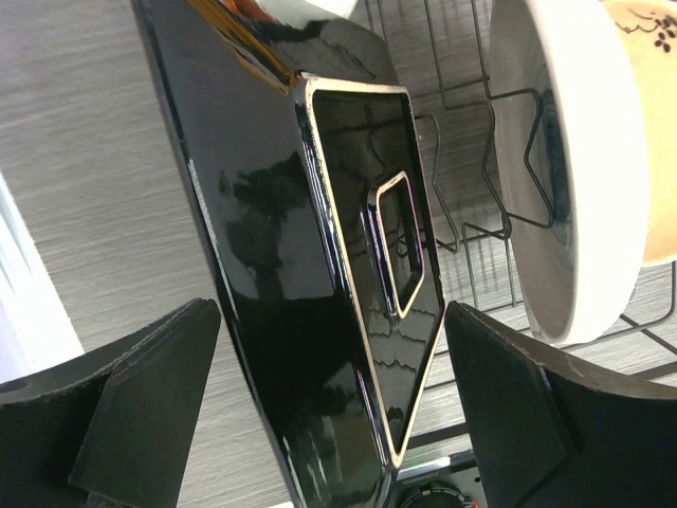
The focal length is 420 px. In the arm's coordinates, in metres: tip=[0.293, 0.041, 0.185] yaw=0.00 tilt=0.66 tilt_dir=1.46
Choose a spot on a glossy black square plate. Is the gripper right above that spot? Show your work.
Glossy black square plate: pixel (318, 234)
Where the gripper would land: (330, 307)
Gap right in the image ≈ -0.005 m
Gap up in the image ≈ 0.029 m
Image right, in the arm's axes = (cos(yaw), sin(yaw)) = (cos(0.00), sin(0.00)) = (1.000, 0.000)
Image up, in the arm's axes = (-sin(yaw), cos(yaw)) = (0.000, 1.000)
Move = gap right · image right + gap up · image up = -0.005 · (1.000, 0.000) + 0.029 · (0.000, 1.000) = (-0.005, 0.029) m
Target = tip + move = (0.293, 0.041) + (-0.005, 0.029) = (0.288, 0.070) m
Distance to move = √((-0.005)² + 0.029²) = 0.029 m
Lined up (within 0.02 m)? 0.029 ≥ 0.02, so no
